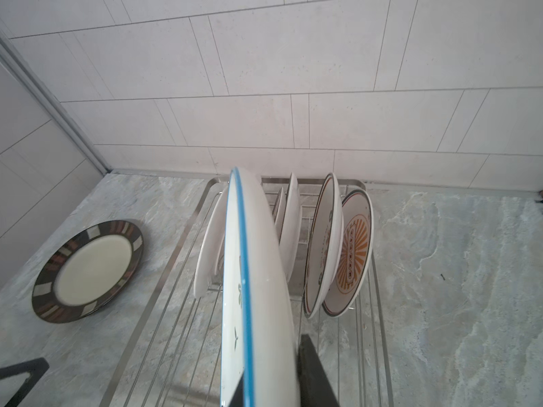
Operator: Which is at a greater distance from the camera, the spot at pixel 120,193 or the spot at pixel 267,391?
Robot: The spot at pixel 120,193
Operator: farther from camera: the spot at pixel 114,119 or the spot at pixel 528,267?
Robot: The spot at pixel 114,119
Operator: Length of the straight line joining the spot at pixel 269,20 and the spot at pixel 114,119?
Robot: 48.8 centimeters
